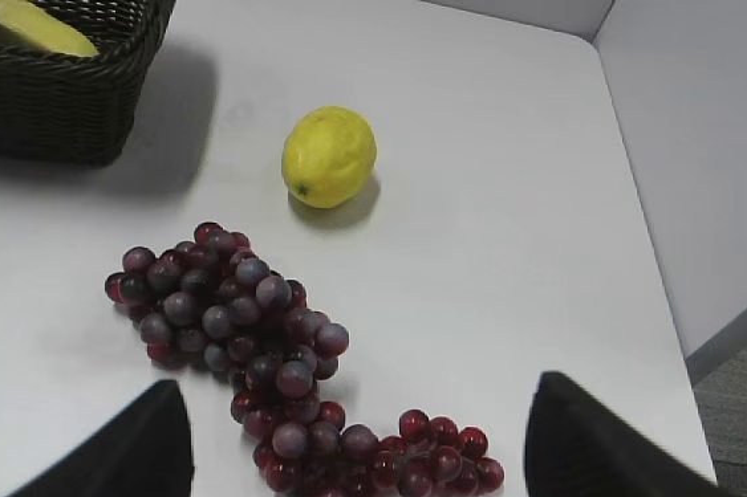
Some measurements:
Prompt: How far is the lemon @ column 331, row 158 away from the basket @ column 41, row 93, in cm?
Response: I'd say 16.3 centimeters.

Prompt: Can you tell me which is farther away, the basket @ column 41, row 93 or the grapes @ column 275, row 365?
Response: The basket.

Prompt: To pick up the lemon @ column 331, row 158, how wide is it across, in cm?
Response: It measures about 5.9 centimeters.

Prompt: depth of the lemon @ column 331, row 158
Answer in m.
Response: 0.398 meters, roughly.

